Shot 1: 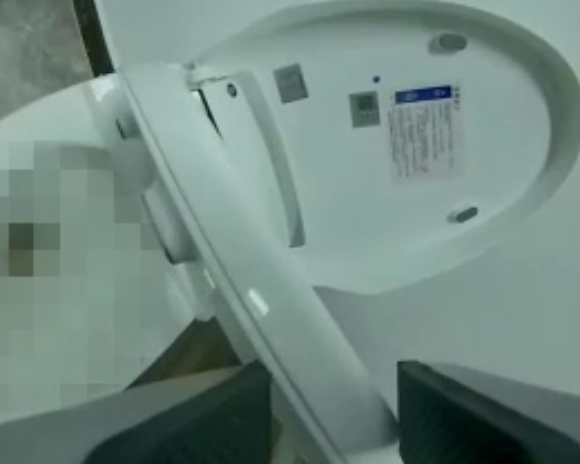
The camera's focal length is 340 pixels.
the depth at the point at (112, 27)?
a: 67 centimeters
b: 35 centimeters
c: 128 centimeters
a
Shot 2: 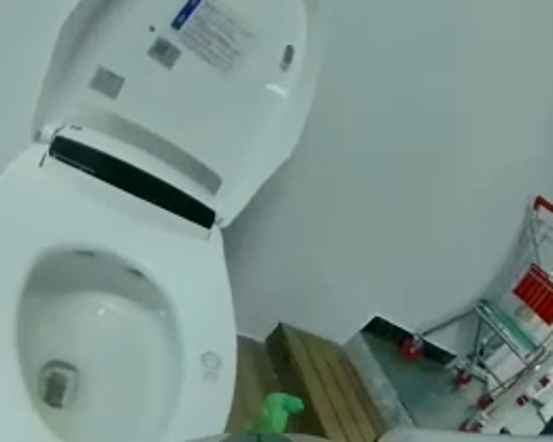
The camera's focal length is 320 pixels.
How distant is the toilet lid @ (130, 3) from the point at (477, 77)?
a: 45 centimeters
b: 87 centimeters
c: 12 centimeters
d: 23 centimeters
b
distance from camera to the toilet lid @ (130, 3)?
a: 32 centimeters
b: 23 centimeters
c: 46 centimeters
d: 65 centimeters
c
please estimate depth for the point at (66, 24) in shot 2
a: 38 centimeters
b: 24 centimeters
a
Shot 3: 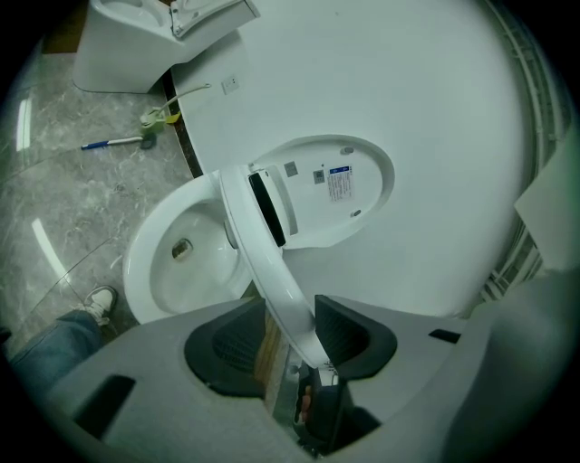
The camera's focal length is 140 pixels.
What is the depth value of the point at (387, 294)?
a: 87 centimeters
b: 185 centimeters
a
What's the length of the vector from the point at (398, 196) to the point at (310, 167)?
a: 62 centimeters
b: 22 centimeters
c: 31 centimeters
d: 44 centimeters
d
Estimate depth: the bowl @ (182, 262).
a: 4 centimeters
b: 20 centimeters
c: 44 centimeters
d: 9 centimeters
c
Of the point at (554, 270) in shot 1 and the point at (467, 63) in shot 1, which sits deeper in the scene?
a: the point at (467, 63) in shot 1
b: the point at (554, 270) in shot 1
b
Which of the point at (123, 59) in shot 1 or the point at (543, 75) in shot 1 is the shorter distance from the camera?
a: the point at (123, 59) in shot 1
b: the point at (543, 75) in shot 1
b
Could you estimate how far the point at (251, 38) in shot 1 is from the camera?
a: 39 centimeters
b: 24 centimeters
a
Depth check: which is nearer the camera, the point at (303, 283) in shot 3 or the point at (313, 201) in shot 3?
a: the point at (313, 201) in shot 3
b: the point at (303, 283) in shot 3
a
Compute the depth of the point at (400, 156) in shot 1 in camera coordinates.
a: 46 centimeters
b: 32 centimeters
a
